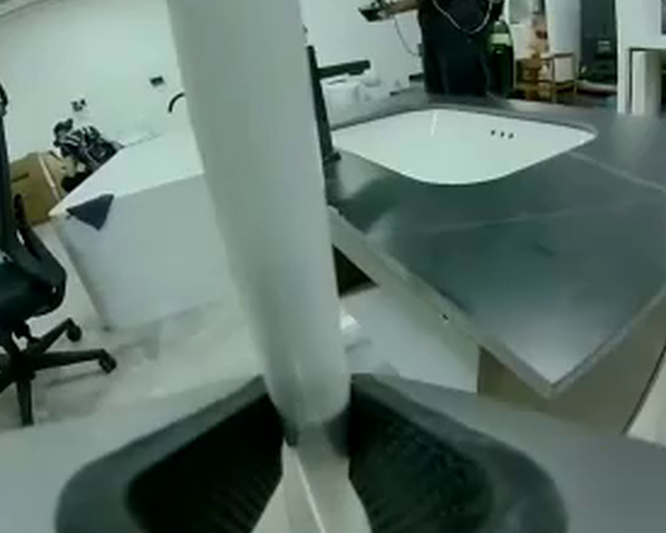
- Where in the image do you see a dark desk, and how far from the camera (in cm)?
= (565, 216), 24.7 centimetres
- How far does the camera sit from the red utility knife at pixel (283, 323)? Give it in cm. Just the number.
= can't see any red utility knife
